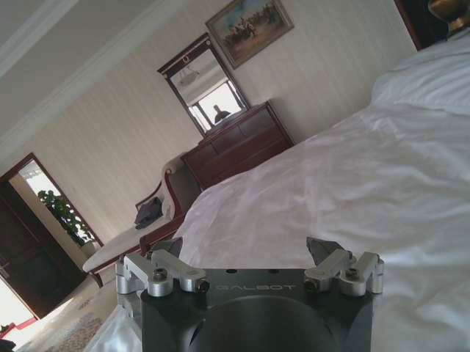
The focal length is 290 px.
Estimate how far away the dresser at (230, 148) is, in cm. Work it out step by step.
Actual span: about 114.4 cm
Edge pixels: (190, 170), (280, 121)
Apparent span = sqrt((280 - 190)^2 + (170 - 121)^2) = 102 px
Distance from the camera = focal length * actual span / apparent span = 290 * 114.4 / 102 = 325.3 cm
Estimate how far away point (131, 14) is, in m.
3.12
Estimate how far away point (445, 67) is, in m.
0.87
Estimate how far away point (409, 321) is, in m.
0.33
